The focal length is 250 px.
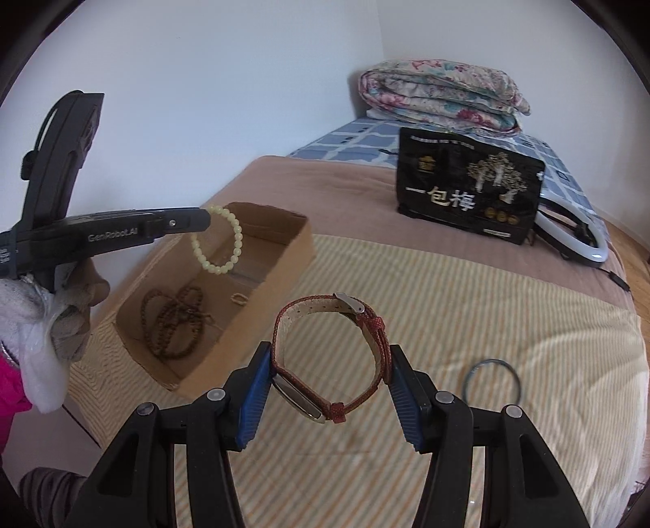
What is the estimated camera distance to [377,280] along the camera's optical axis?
0.307 metres

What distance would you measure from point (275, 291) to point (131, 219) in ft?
0.593

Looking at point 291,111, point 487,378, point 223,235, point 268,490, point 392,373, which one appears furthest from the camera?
point 291,111

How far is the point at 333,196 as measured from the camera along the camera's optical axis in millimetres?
462

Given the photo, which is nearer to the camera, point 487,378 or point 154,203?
point 487,378

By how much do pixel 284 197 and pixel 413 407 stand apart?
47.6cm

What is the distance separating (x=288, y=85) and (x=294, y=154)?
0.789ft

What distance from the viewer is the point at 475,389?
19.8 centimetres

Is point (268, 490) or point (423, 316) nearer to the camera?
point (268, 490)

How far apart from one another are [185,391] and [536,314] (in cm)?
40.0

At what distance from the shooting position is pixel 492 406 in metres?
0.182

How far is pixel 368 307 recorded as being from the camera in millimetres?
116

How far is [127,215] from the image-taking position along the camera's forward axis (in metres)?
0.104

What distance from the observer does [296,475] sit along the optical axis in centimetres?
17.1

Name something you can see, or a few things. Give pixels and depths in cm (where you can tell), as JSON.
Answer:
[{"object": "pale bead bracelet", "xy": [219, 240]}, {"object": "cardboard box", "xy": [284, 260], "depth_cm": 27.0}, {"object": "red watch", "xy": [329, 358], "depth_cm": 24.8}]

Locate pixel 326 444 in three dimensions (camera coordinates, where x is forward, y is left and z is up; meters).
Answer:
(0.190, 0.000, -0.145)

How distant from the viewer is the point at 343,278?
1.044 ft

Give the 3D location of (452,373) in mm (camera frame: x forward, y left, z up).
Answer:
(215, -125, -91)
